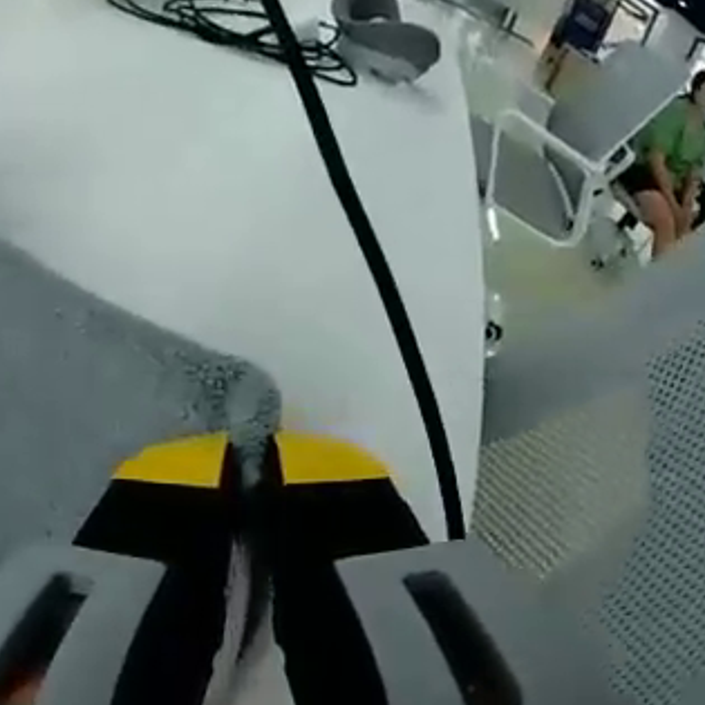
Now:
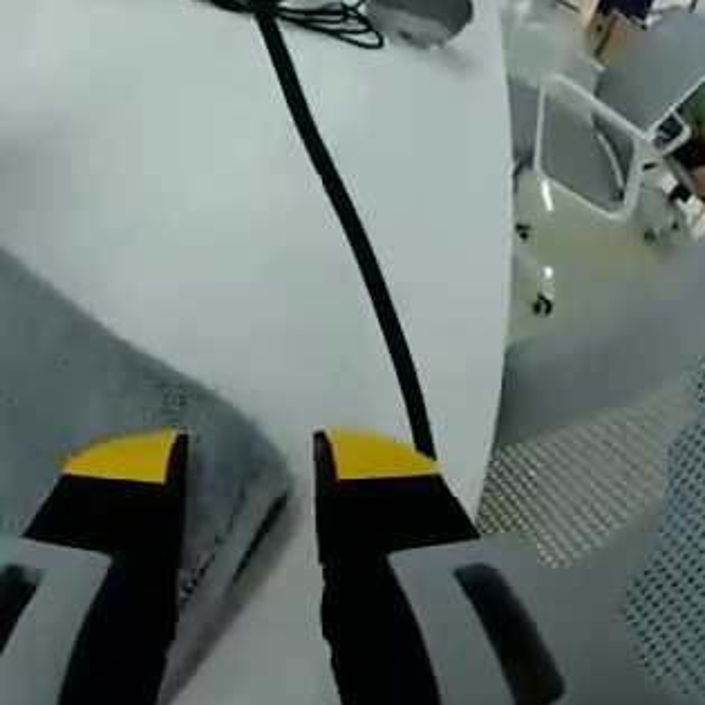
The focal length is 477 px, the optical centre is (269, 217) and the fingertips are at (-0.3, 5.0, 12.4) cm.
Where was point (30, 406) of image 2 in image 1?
[61, 411]
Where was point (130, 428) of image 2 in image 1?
[177, 428]
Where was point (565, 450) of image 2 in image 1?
[530, 459]
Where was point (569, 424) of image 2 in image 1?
[532, 432]
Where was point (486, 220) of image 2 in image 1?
[456, 249]
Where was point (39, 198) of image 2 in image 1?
[27, 204]
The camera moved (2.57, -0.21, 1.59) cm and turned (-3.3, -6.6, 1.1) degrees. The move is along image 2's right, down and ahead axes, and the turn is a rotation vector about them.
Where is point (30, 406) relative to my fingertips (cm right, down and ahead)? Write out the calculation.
Same point in image 1: (61, 411)
Lens distortion: too large to triangulate
Depth by eye ≈ 13.3 cm
Right of the camera ≈ -7.8 cm
Down from the camera ≈ 6.2 cm
Offset = (right, down, depth) - fingertips = (-7.8, 6.2, 13.3) - (-0.3, 5.0, 12.4) = (-7.5, 1.2, 0.9) cm
Would closing now pinch that exact spot? no
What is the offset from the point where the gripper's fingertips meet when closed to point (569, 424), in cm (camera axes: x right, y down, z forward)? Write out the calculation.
Same point in image 1: (532, 432)
Lens distortion: too large to triangulate
Depth by eye ≈ 15.5 cm
Right of the camera ≈ 12.5 cm
Down from the camera ≈ 8.6 cm
Offset = (right, down, depth) - fingertips = (12.5, 8.6, 15.5) - (-0.3, 5.0, 12.4) = (12.8, 3.6, 3.1) cm
Would closing now pinch that exact spot? no
